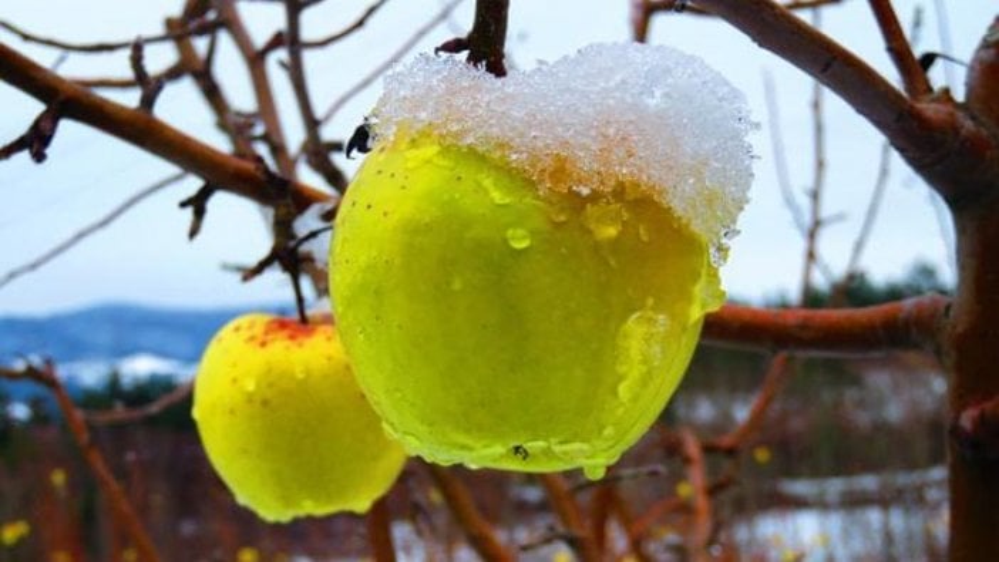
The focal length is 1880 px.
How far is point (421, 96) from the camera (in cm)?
38.0
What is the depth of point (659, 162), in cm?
37.1
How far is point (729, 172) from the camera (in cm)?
37.8
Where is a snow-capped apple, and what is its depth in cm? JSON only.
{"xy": [535, 251], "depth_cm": 36.1}
